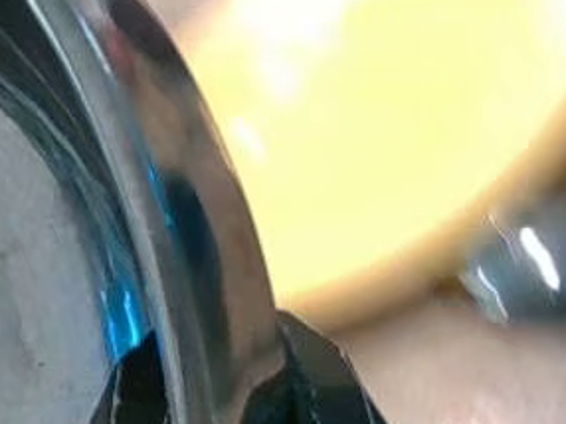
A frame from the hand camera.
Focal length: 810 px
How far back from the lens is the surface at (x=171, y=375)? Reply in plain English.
Roughly 7 cm from the viewpoint.
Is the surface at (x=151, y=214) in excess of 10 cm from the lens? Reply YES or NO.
NO
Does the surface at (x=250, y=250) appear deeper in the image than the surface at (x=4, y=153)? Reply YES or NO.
NO
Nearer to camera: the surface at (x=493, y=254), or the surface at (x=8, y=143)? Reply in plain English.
The nearer one is the surface at (x=8, y=143).
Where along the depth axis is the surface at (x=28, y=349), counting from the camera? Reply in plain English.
About 12 cm.
